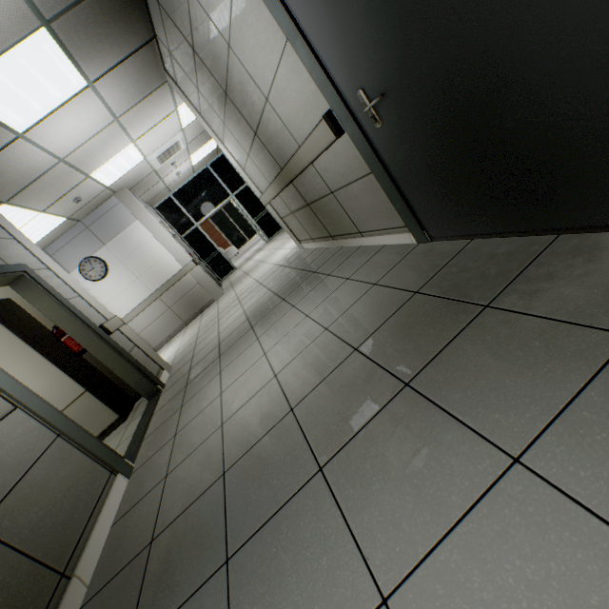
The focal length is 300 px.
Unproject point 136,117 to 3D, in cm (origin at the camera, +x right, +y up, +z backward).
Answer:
(-271, 302, -492)

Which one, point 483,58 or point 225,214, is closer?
point 483,58

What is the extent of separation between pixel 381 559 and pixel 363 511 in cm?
15

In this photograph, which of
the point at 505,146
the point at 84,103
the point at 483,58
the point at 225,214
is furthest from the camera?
the point at 225,214

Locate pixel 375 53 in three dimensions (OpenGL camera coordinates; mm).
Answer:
(345, 1220, -1481)

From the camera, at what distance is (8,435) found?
1955mm

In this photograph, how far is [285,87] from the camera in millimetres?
2320

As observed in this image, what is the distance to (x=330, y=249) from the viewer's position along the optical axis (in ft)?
13.3

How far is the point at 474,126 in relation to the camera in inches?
53.0

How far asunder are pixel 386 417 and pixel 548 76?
133cm

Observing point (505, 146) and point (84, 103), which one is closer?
point (505, 146)

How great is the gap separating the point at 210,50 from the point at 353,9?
2121 millimetres

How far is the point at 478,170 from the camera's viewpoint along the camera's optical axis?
1.49 meters

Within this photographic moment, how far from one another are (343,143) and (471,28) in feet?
3.99

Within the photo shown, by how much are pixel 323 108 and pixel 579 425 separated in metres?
2.25

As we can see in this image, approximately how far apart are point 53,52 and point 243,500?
427cm

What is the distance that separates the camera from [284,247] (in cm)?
715

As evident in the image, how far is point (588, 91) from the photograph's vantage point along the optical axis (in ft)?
3.18

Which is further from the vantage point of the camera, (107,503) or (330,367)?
(107,503)

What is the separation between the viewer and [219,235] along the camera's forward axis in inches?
911

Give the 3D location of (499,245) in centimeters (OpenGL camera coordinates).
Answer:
(105, 32, -164)

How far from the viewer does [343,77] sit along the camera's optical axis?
69.1 inches

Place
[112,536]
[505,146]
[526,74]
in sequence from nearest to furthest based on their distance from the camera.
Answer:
[526,74], [505,146], [112,536]
